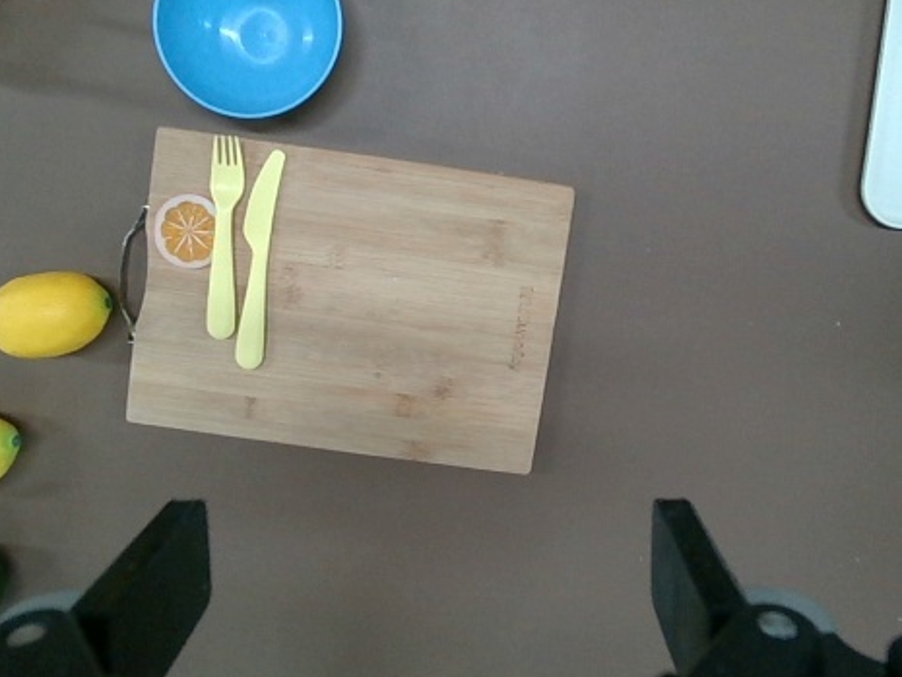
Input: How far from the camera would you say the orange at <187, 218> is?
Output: approximately 0.582 m
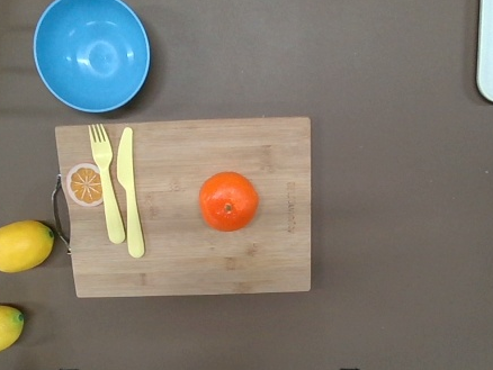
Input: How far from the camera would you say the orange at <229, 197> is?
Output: approximately 0.523 m
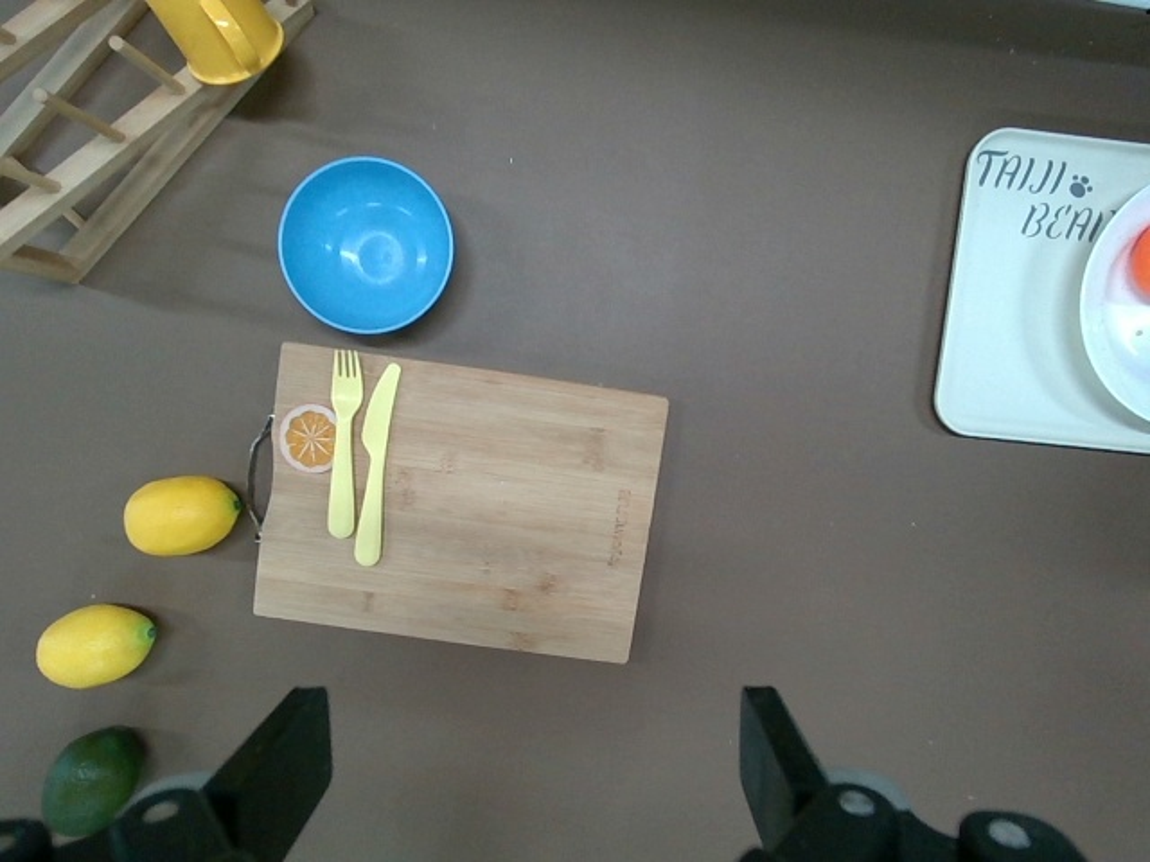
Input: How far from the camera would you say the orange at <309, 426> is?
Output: approximately 0.582 m
